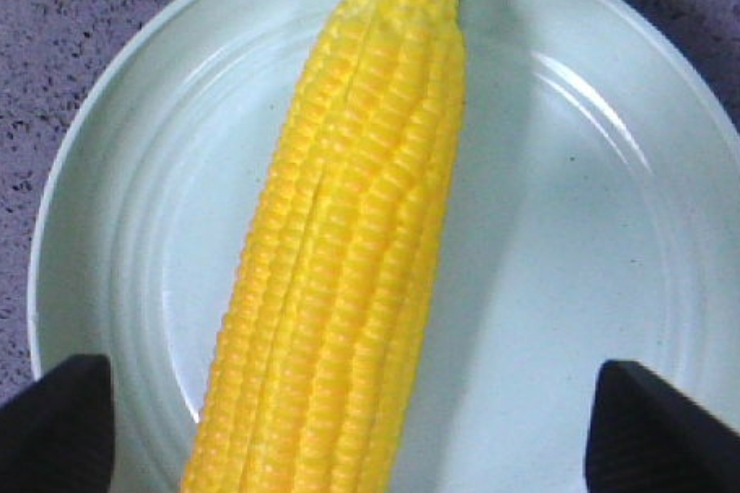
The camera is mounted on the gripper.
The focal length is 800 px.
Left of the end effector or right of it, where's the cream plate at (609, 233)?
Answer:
Right.
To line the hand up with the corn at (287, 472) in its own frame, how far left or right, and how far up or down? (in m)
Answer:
Left 0.016 m, then down 0.049 m.
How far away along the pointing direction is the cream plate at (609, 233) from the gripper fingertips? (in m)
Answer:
0.085 m.
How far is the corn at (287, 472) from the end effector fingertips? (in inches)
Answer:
2.8 in.
